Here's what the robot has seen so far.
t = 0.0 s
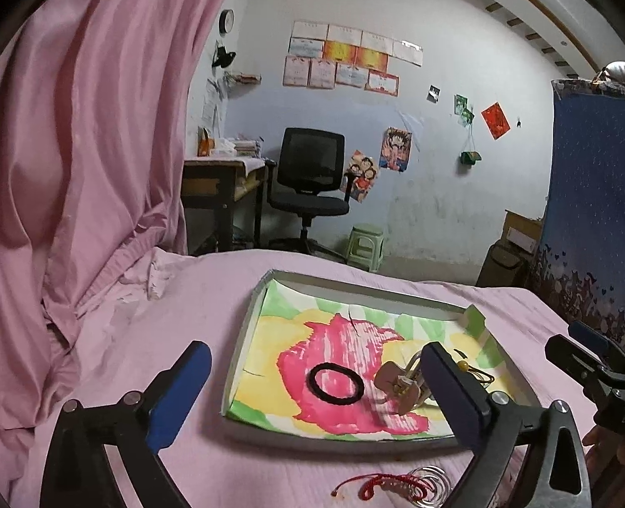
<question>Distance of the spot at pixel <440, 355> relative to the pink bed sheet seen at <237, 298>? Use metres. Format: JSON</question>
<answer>{"estimate_m": 0.31}</answer>
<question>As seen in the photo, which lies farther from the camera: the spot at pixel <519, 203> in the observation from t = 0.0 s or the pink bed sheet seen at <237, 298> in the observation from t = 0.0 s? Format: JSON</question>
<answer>{"estimate": "spot at pixel <519, 203> in the observation from t = 0.0 s"}</answer>
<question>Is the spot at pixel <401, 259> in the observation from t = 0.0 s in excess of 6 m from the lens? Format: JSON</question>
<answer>{"estimate": false}</answer>
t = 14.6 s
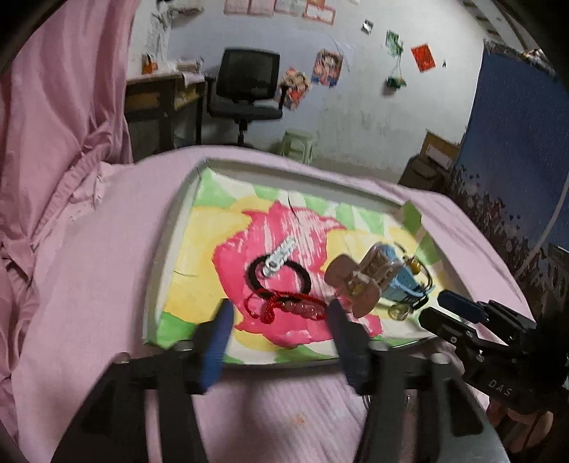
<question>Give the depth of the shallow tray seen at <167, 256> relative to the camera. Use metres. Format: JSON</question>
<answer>{"estimate_m": 0.15}</answer>
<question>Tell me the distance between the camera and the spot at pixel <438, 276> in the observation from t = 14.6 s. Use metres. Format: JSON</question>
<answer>{"estimate_m": 0.26}</answer>
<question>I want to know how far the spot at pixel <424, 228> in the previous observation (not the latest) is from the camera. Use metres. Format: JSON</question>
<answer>{"estimate_m": 2.22}</answer>
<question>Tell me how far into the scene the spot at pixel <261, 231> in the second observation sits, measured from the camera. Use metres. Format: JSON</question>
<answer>{"estimate_m": 0.23}</answer>
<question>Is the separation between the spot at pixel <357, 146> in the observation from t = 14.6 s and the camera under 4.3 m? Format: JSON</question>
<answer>{"estimate": true}</answer>
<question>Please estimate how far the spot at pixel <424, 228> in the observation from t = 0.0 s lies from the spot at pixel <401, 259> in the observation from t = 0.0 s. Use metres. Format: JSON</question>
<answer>{"estimate_m": 0.36}</answer>
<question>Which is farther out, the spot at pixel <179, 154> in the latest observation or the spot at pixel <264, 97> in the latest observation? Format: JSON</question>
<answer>{"estimate": "spot at pixel <264, 97> in the latest observation"}</answer>
